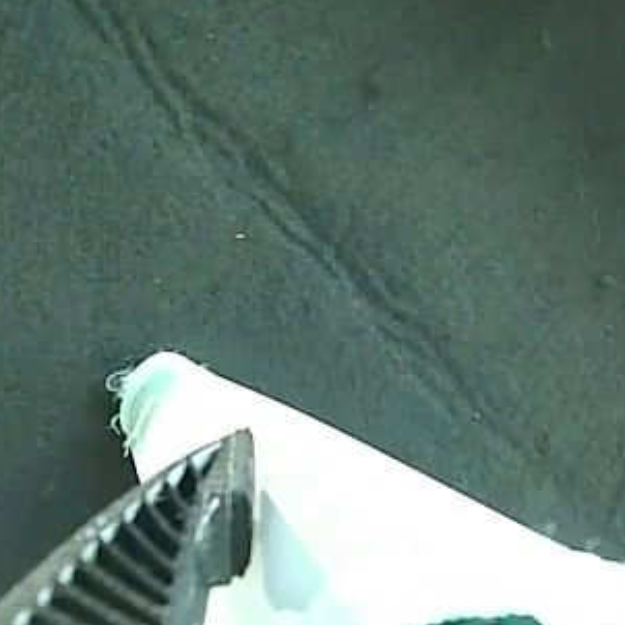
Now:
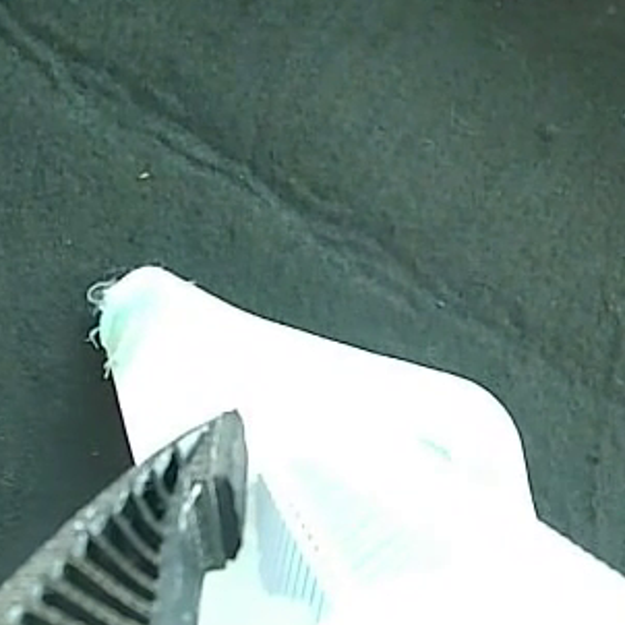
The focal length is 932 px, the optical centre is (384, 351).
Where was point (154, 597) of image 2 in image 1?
on the gripper
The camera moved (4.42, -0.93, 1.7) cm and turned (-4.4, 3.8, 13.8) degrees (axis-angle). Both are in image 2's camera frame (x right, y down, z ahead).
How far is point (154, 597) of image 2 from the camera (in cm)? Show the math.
In image 1: it moves with the camera, so can't triangulate
Estimated depth ~ 10.4 cm
